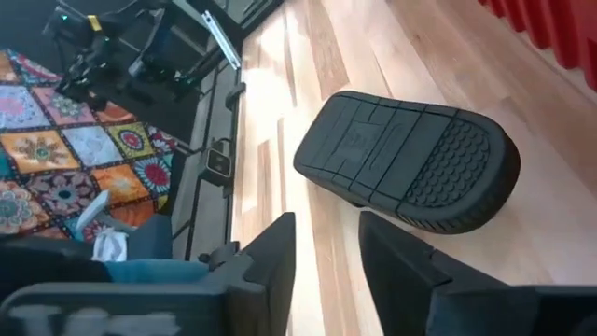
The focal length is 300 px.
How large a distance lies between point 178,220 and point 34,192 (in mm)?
909

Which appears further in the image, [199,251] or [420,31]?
[199,251]

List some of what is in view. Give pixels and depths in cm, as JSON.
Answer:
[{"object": "bright patterned rug", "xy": [64, 160], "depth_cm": 188.9}]

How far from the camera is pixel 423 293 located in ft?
0.204

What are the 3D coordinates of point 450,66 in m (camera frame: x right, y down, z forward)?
(0.155, -0.106, 0.311)

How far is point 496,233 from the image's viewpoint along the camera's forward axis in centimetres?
21.7

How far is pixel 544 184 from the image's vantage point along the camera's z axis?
212 mm

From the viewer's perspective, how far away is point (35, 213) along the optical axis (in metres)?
1.636

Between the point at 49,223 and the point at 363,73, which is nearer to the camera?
the point at 363,73

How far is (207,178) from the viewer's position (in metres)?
0.471

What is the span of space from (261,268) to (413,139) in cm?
16.9

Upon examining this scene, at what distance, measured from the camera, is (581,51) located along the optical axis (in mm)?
211

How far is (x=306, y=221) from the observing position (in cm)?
34.4

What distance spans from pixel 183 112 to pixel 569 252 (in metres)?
3.135

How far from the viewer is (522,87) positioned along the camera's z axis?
25.3 centimetres

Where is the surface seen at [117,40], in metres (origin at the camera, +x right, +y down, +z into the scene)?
(-0.456, -0.321, 0.748)

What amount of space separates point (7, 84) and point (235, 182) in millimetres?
2259

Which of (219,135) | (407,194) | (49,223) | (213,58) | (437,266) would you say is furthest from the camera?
(49,223)
